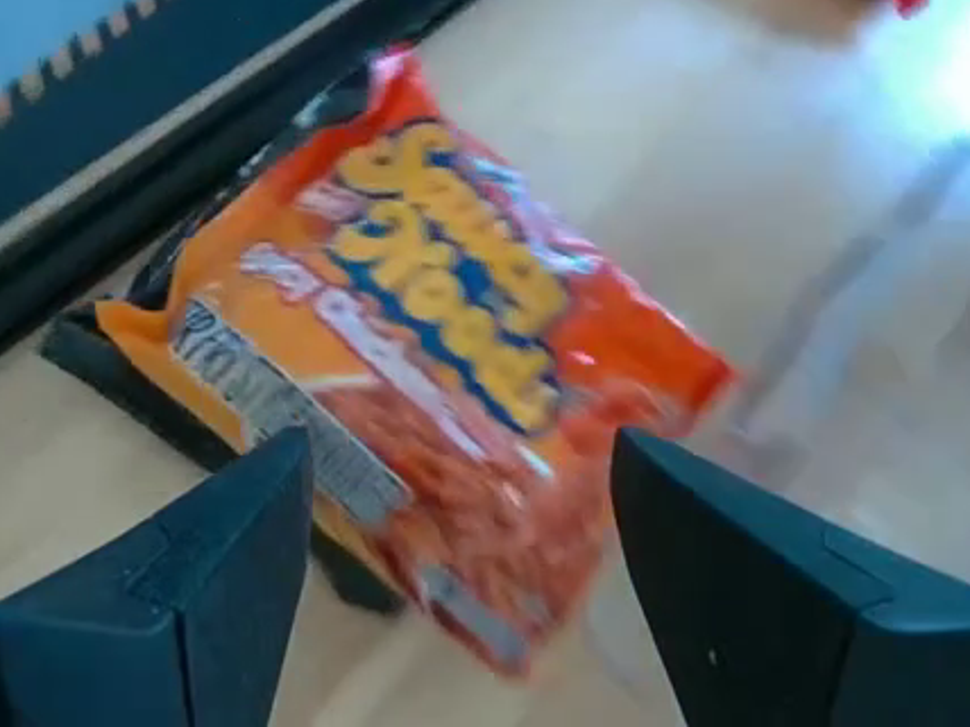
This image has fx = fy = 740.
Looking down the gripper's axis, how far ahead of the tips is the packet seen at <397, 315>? about 7.2 centimetres
